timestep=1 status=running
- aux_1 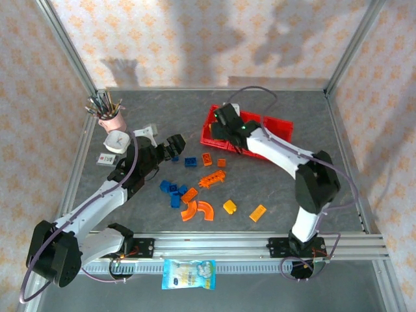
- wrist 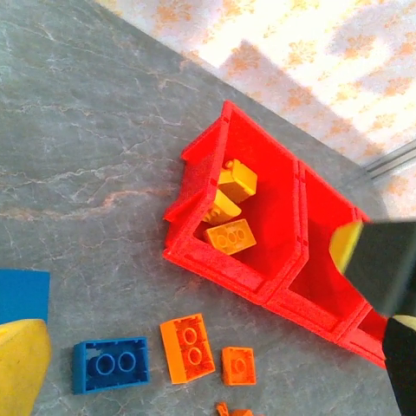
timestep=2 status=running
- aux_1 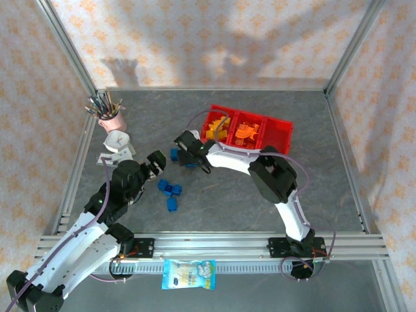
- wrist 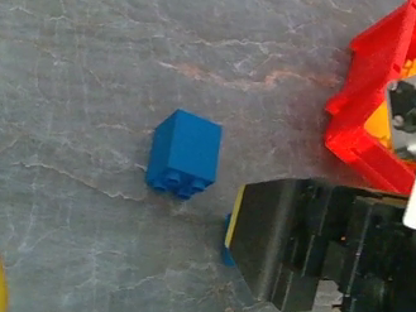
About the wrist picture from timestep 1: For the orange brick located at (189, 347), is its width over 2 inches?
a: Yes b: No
b
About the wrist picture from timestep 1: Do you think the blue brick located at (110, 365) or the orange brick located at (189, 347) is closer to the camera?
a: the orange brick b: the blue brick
b
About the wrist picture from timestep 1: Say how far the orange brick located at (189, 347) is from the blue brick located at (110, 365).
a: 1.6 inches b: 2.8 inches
b
